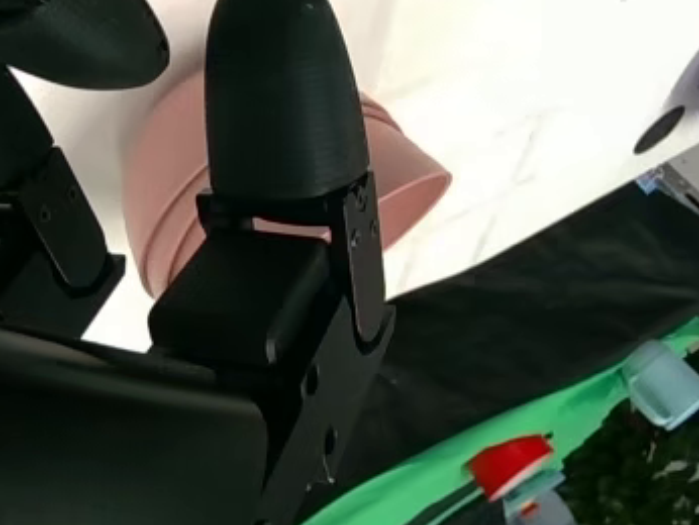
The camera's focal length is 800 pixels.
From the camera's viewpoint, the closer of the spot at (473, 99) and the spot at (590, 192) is the spot at (473, 99).
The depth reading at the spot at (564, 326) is 0.99 metres.
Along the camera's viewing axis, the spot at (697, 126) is 0.83 metres out.
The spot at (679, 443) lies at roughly 3.50 metres from the camera.
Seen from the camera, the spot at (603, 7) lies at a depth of 0.50 metres.
